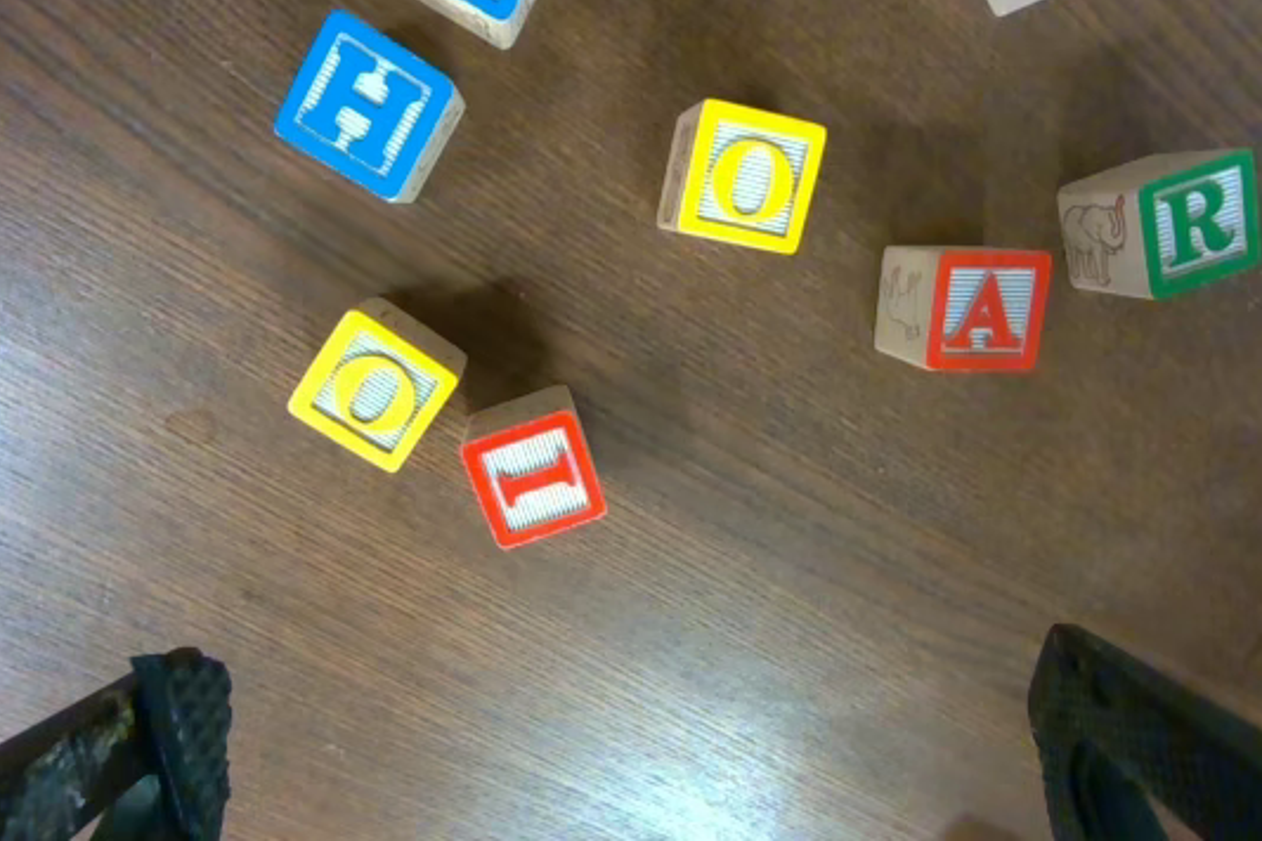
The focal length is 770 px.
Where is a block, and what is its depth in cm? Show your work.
Pixel: (743, 157)
Opposite edges: (726, 241), (756, 110)
Apparent span = √((756 − 726)² + (241 − 110)²) = 134 px
True span ≈ 3.0 cm
Depth = focal length × true span / apparent span = 770 × 3.0 / 134 = 17.2 cm
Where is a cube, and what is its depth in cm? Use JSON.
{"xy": [1163, 213], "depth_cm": 18.8}
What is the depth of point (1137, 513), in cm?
24.5
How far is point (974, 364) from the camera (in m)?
0.19
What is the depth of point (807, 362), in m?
0.22
